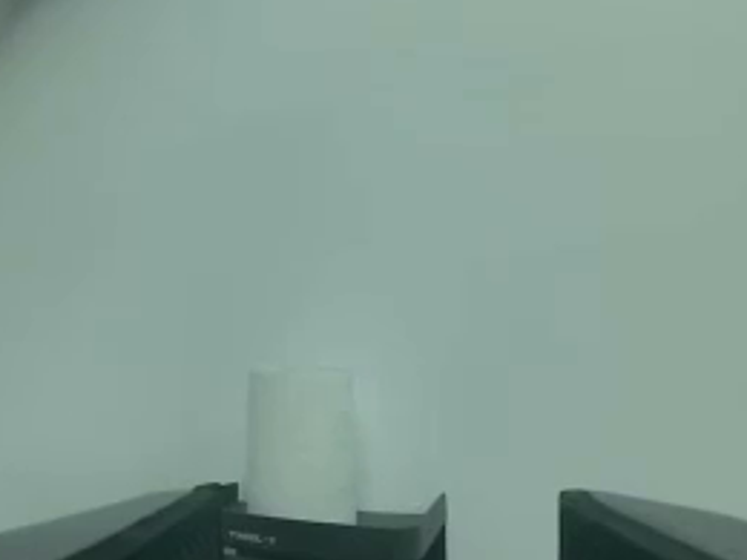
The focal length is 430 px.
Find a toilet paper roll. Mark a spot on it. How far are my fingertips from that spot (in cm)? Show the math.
Where the fingertips would meet: at (349, 477), depth ~ 10.7 cm
Toilet paper roll: at (303, 423), depth ~ 26.1 cm
Forward = object depth - fingertip depth = 26.1 - 10.7 = 15.4 cm
Right of the fingertips ~ -3.9 cm
Down from the fingertips ~ 4.1 cm
Straight-line distance = sqrt(forward**2 + right**2 + down**2) = sqrt(15.4**2 + (-3.9)**2 + 4.1**2) = 16.4 cm
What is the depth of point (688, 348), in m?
0.280
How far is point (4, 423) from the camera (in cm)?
46.1
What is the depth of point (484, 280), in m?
0.343
